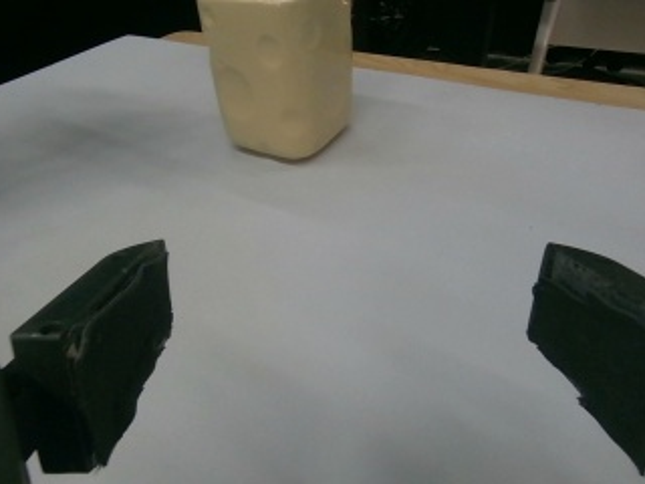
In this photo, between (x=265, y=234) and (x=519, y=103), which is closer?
(x=265, y=234)

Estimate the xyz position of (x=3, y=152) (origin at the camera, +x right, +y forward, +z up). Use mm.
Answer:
(-280, 370, 79)

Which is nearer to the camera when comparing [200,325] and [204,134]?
[200,325]

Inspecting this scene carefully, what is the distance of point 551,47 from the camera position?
160.0 centimetres

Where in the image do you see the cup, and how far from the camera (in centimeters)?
(281, 77), 27.3 centimeters

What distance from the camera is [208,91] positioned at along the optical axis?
436 millimetres

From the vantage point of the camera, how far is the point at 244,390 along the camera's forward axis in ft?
0.61

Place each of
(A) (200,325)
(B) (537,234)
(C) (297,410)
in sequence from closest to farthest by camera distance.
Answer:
1. (C) (297,410)
2. (A) (200,325)
3. (B) (537,234)

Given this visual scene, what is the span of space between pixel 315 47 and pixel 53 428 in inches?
10.31

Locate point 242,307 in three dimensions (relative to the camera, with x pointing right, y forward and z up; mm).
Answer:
(-41, 222, -33)

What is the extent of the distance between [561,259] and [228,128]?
0.28 meters

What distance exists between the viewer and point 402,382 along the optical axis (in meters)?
0.19

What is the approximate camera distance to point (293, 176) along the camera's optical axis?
1.015 feet

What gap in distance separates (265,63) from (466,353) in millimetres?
203

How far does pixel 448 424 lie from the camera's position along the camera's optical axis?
0.562ft

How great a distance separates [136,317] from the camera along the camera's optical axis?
76mm

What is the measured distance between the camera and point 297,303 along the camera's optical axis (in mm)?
222

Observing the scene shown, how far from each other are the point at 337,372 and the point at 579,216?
0.563 feet
